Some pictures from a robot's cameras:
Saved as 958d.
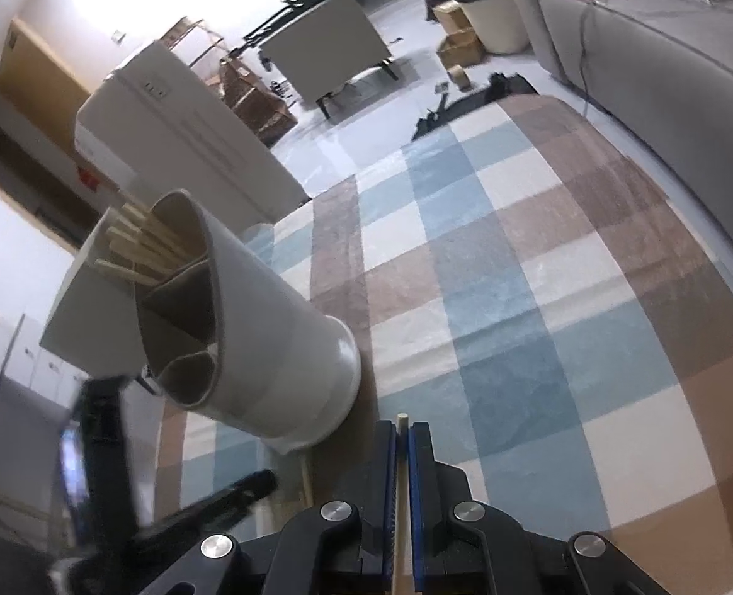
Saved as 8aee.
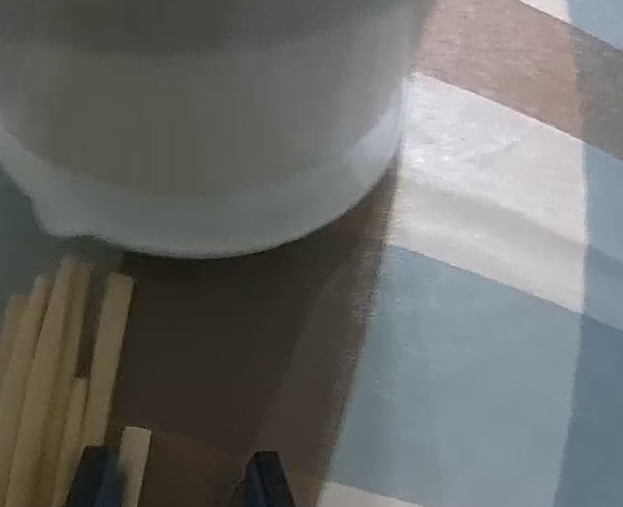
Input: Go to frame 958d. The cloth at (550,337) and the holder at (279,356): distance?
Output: 168 millimeters.
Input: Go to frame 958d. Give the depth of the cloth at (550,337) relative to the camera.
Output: 224 millimeters.
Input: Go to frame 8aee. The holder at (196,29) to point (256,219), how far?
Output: 56 millimeters.
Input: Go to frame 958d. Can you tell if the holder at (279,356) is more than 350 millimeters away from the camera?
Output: No.
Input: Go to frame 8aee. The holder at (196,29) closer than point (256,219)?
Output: Yes.
